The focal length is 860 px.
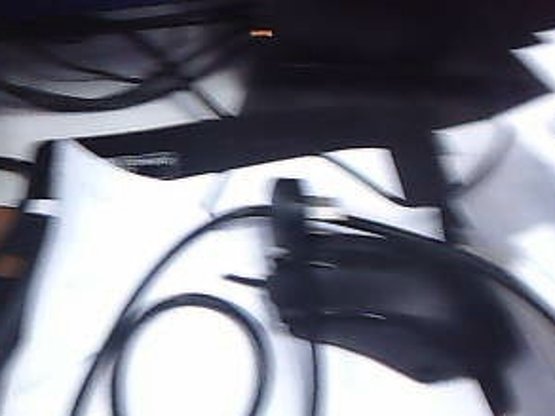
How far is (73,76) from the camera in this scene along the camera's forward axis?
60.2 centimetres

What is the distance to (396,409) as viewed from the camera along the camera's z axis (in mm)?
413

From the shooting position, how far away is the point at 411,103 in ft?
1.877

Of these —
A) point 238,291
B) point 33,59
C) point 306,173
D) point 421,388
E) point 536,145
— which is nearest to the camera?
point 536,145

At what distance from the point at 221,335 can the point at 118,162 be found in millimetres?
151

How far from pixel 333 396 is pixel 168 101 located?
0.258 metres

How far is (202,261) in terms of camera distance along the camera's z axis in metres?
0.475

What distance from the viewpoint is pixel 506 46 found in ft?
1.809

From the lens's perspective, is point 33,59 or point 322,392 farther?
point 33,59

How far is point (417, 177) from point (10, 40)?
31.7 centimetres

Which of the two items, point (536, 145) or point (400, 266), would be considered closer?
point (536, 145)

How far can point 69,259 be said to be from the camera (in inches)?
17.88

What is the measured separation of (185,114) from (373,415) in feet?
0.838

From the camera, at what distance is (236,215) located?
492 mm

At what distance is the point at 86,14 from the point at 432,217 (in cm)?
31.6

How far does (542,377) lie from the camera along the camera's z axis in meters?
0.431

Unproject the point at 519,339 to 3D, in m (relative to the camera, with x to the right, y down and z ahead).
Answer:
(0.117, 0.064, 0.440)

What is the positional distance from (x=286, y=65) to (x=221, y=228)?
0.443 feet

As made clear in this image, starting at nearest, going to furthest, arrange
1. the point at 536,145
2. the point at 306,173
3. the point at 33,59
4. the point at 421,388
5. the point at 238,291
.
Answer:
the point at 536,145 < the point at 421,388 < the point at 238,291 < the point at 306,173 < the point at 33,59

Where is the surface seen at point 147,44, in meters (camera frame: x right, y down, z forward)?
(-0.093, -0.118, 0.616)

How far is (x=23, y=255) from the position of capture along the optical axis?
0.428 meters

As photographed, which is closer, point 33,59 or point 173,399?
point 173,399

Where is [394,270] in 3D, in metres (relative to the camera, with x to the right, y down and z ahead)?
(0.057, 0.031, 0.436)
